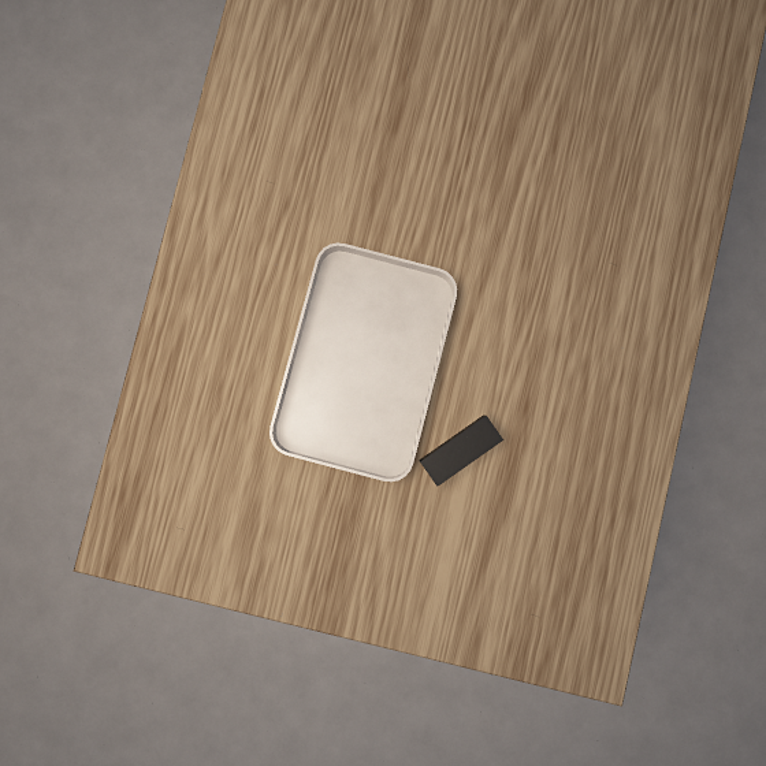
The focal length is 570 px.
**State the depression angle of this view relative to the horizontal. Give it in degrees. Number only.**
87

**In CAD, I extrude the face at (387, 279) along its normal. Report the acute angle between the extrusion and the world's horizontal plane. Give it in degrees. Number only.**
90

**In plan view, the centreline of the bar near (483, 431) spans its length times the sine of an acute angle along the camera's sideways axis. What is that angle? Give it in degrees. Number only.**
52

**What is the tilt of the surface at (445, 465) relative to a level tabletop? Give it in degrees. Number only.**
0

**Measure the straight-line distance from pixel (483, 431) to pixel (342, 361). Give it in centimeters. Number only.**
15

